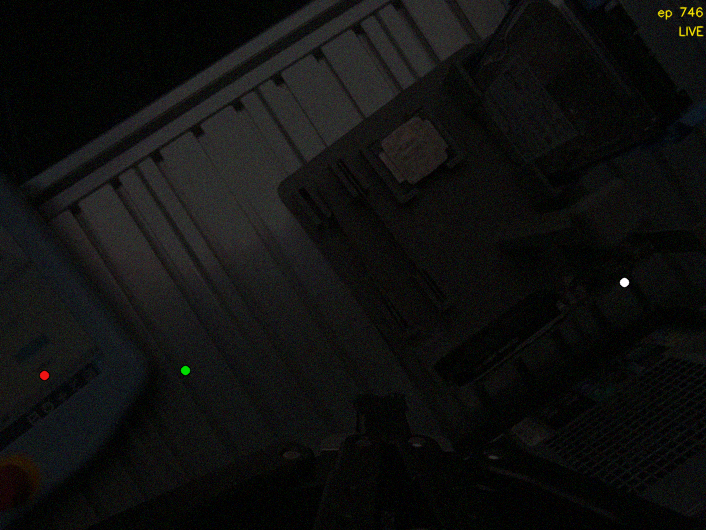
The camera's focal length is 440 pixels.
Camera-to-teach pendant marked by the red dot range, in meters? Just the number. 0.324
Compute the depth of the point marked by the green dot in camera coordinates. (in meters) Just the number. 0.356
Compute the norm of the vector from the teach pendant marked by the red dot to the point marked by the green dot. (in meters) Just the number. 0.100
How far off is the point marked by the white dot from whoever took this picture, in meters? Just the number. 0.370
